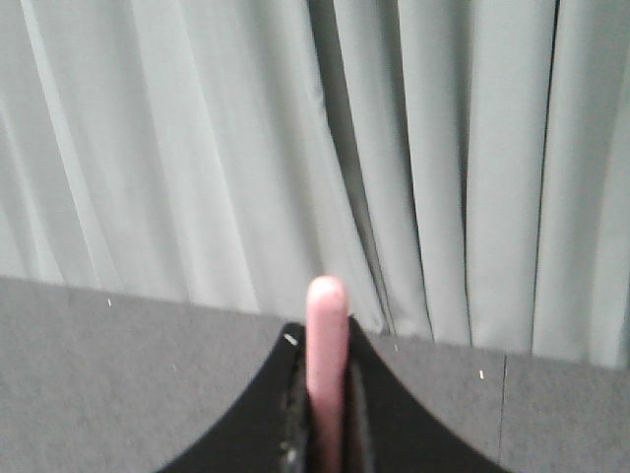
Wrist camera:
(1) Which one's further back, pixel <142, 142> or pixel <592, 139>?
Solution: pixel <142, 142>
(2) Does pixel <233, 381> fall at a range of less than 1000 mm from the camera?
Solution: yep
(3) Which one's further back, pixel <182, 365> or pixel <537, 77>?
Solution: pixel <182, 365>
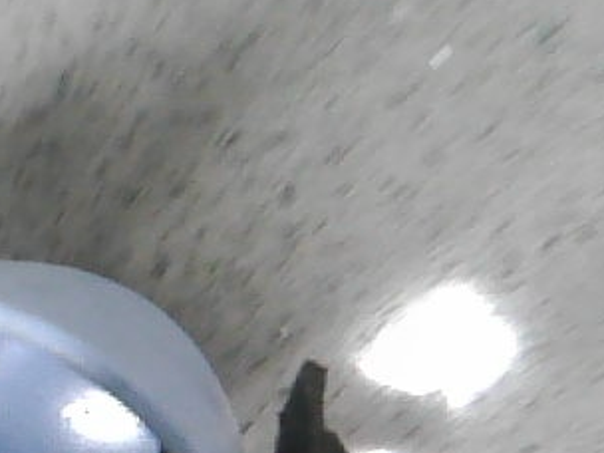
(4) Does pixel <368, 14> fall at a range of less than 420 mm from the camera?
Solution: yep
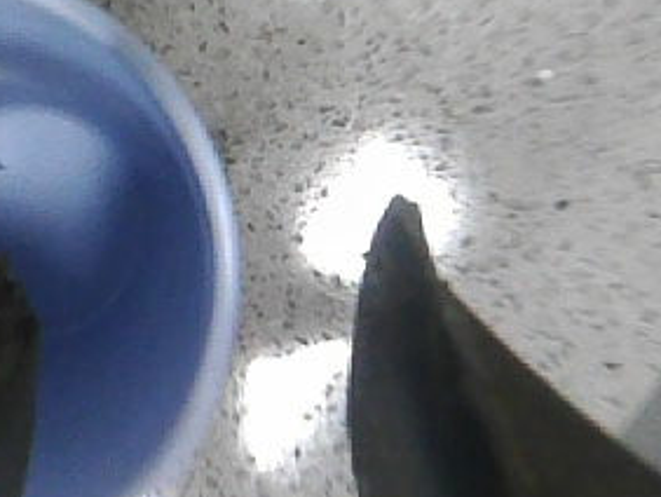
(5) Does pixel <652, 193> fall at a range of less than 100 mm from the camera?
Solution: nope
